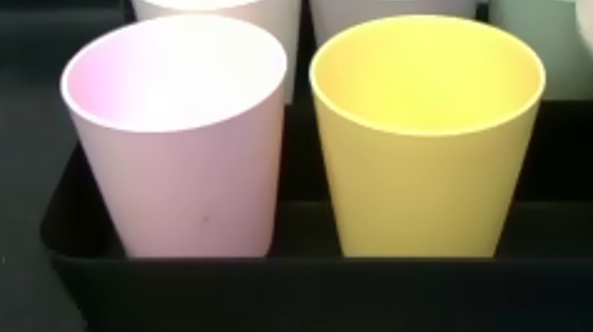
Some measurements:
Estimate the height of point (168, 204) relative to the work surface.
Its height is 2.5 inches.
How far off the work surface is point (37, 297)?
It's 0.0 inches up.
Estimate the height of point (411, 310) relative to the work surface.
It's 0.9 inches up.
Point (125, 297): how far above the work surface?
It's 1.1 inches up.
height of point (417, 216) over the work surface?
Its height is 2.3 inches.
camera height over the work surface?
The camera is at 8.7 inches.
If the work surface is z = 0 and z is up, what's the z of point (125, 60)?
Its height is 3.5 inches.
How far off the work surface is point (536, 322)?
Its height is 0.6 inches.
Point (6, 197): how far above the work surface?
Its height is 0.0 inches.
